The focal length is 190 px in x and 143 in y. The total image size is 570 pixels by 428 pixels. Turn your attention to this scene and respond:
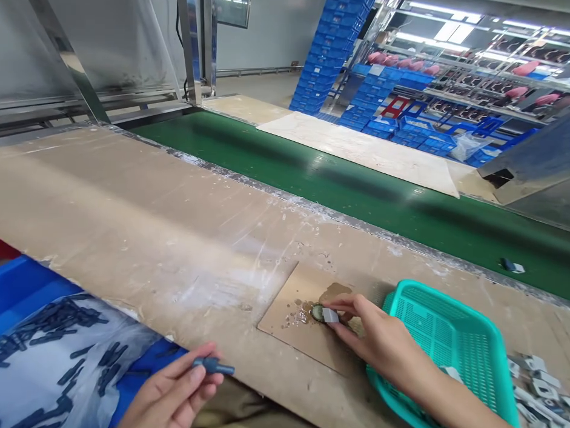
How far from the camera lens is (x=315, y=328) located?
0.982 ft

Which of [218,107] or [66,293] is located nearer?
[66,293]

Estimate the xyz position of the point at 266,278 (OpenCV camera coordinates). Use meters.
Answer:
(-0.033, 0.150, 0.336)

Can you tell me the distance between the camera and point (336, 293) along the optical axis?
0.352 metres

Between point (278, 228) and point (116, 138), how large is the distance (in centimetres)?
57.3

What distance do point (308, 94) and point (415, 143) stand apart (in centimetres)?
180.7

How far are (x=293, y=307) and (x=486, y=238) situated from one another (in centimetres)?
63.5

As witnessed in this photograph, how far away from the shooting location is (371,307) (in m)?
0.248

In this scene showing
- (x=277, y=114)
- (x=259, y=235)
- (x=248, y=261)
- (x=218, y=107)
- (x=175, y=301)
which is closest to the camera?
(x=175, y=301)

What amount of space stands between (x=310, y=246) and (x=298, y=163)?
401 mm

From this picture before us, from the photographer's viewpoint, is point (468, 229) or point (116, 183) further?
point (468, 229)

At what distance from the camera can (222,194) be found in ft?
1.475

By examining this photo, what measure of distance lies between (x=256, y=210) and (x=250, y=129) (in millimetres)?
536

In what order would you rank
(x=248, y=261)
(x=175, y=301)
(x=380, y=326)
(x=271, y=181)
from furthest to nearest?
(x=271, y=181)
(x=248, y=261)
(x=175, y=301)
(x=380, y=326)

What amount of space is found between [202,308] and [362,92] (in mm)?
3236

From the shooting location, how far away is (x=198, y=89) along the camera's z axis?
748 millimetres

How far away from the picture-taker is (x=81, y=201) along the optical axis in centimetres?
32.7

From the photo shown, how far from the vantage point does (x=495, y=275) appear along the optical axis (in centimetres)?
51.0

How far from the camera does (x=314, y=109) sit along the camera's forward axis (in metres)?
2.804

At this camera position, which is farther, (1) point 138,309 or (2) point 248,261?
(2) point 248,261

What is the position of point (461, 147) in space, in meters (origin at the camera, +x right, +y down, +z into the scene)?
(2.664, -1.335, 3.336)

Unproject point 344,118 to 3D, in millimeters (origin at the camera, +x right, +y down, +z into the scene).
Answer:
(804, -1756, 2810)

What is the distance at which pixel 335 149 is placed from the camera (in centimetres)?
80.7
